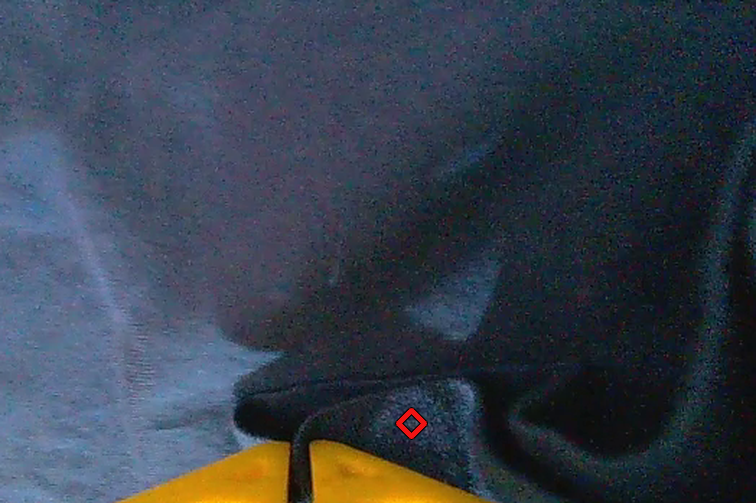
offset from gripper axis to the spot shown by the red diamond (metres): right 0.016, up 0.012
